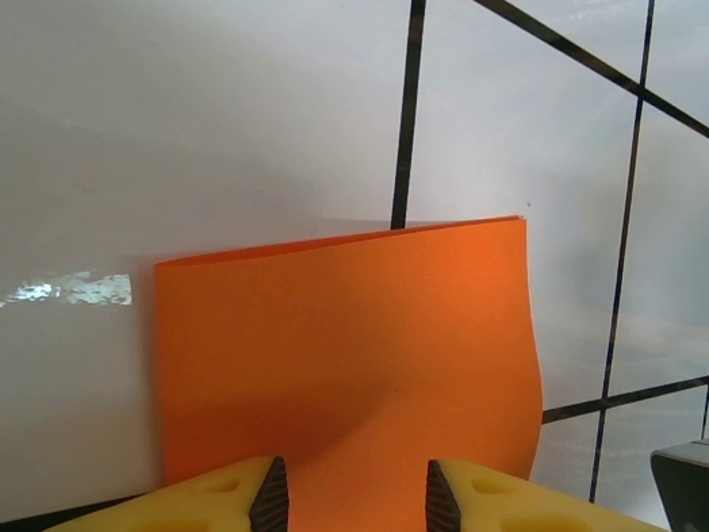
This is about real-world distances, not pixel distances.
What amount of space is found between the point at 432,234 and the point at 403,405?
0.04m

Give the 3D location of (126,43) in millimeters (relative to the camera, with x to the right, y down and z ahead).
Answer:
(-31, -30, 74)

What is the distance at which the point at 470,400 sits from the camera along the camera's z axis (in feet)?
0.41

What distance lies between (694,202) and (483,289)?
133mm

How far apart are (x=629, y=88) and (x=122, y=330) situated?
0.16 meters

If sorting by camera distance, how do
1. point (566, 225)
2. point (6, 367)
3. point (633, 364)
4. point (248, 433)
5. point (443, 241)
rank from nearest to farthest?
1. point (6, 367)
2. point (248, 433)
3. point (443, 241)
4. point (566, 225)
5. point (633, 364)

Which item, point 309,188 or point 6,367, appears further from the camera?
point 309,188

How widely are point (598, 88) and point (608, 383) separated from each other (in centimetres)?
9.2

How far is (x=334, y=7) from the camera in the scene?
95mm

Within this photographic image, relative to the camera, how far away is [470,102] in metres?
0.12

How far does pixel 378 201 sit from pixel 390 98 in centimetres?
2.0

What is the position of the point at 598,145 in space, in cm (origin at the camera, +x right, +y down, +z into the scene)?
(7.1, -3.5, 15.6)

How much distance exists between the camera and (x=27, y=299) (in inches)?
2.69

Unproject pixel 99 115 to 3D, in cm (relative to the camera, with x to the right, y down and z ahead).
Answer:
(-3.4, -2.0, 7.2)

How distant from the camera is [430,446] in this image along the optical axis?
0.390 ft

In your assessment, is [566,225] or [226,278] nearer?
[226,278]

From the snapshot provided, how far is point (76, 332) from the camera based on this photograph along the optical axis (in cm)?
7.2

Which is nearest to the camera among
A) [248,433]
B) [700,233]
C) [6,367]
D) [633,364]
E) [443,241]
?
[6,367]

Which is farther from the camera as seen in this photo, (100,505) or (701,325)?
(701,325)

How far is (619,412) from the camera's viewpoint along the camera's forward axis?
7.12 inches

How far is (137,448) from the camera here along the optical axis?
0.08 metres

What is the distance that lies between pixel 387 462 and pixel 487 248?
0.174 feet

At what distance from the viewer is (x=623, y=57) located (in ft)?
0.53
